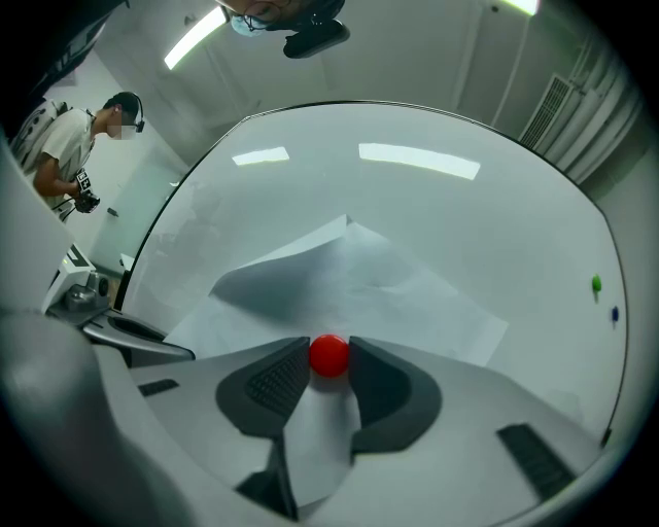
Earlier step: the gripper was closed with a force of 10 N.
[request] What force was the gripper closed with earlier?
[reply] 10 N.
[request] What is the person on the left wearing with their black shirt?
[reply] The shirt is white, not black; they have a headset on.
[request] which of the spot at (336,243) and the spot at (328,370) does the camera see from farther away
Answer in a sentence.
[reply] The spot at (336,243) is further away.
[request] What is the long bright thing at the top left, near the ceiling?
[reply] A ceiling light.
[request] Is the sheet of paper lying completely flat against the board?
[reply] No, part of it is lifted.
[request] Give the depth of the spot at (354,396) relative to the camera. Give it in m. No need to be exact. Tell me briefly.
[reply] About 0.09 meters.
